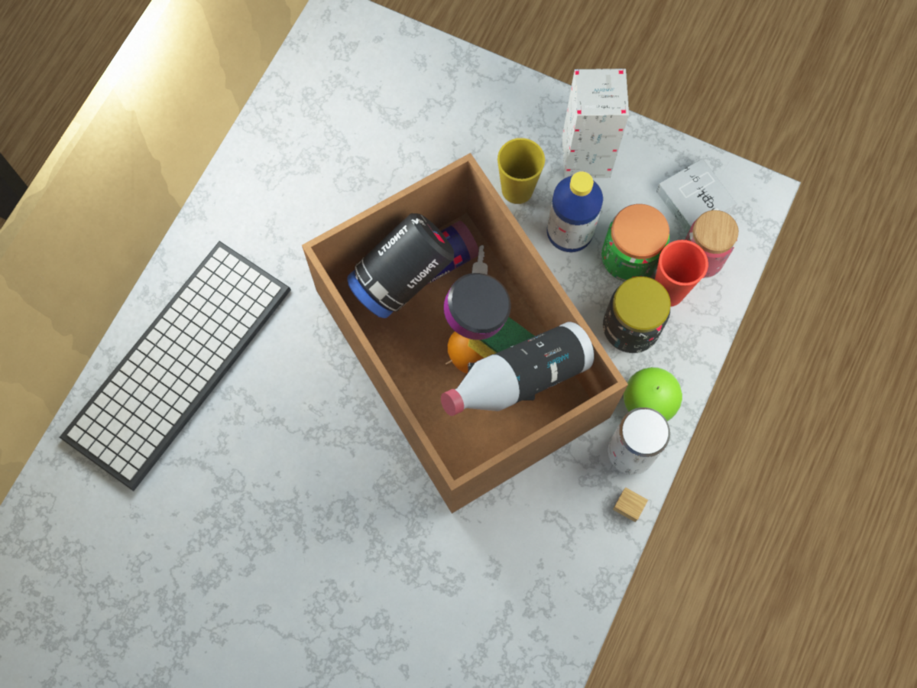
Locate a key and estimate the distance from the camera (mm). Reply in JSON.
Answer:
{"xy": [480, 264], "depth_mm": 1622}

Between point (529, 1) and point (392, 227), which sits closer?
point (392, 227)

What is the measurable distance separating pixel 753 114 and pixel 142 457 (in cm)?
180.2

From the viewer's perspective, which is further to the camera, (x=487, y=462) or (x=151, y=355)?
(x=151, y=355)

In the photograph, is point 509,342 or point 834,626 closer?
point 509,342

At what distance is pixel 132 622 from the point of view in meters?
1.504

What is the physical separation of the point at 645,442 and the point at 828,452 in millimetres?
1187

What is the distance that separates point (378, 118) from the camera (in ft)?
5.702

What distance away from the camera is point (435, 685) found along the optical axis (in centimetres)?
148.2

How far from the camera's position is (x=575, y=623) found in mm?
1507

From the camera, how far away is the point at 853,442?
2499mm

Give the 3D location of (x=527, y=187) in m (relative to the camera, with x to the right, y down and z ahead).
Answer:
(0.099, -0.224, 1.630)

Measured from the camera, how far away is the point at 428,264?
4.954 ft

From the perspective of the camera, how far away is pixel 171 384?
1.588 meters

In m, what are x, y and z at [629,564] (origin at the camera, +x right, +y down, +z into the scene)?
(0.230, 0.297, 1.531)

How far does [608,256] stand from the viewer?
1619mm

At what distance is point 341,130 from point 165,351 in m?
0.429

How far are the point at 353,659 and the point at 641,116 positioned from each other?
904 mm

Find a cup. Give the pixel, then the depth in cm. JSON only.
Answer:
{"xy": [681, 269], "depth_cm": 162.2}
